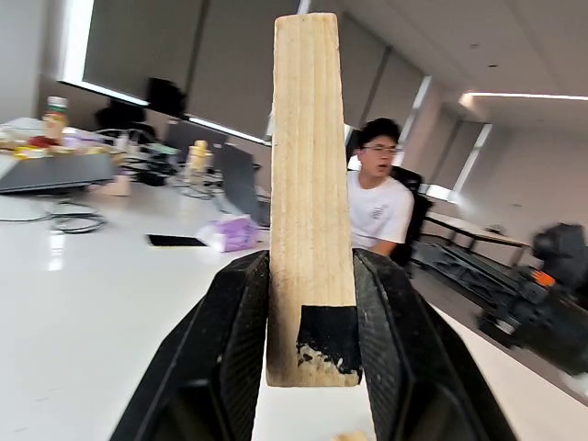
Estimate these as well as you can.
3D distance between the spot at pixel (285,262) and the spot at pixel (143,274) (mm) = 472
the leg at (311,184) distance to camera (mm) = 103
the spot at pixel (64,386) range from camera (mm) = 264
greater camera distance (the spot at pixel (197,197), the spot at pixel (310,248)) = spot at pixel (197,197)
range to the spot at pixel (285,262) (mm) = 93
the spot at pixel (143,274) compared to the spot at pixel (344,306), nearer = spot at pixel (344,306)
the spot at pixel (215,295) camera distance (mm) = 67
